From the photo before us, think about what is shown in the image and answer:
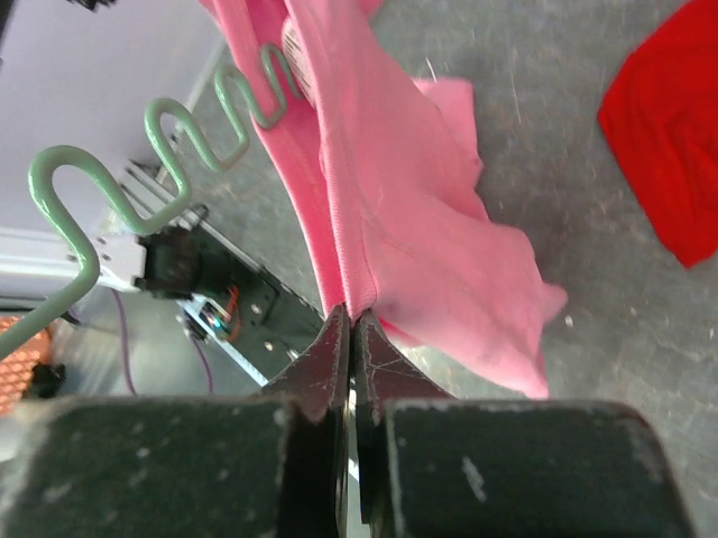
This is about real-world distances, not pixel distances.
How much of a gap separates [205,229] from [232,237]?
5.4 cm

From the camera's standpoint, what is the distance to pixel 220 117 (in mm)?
678

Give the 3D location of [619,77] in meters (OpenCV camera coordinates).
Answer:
(0.253, -0.186, 0.419)

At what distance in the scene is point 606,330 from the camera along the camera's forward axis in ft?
1.34

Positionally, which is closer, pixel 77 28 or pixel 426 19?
pixel 426 19

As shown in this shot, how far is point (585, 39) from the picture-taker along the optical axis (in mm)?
449

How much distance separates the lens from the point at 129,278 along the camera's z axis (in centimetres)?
47.3

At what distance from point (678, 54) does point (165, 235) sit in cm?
54.9

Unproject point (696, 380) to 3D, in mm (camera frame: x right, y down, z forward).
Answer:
(291, 95, 374)

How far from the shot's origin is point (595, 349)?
1.351ft

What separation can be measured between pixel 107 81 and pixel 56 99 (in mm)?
77

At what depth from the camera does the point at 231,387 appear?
599mm

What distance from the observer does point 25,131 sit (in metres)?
0.62

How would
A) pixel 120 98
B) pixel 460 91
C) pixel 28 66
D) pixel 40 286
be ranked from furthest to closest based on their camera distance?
1. pixel 40 286
2. pixel 120 98
3. pixel 28 66
4. pixel 460 91

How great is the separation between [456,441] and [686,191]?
18.01 inches

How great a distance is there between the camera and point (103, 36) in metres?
0.64

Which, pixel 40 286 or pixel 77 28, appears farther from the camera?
pixel 40 286
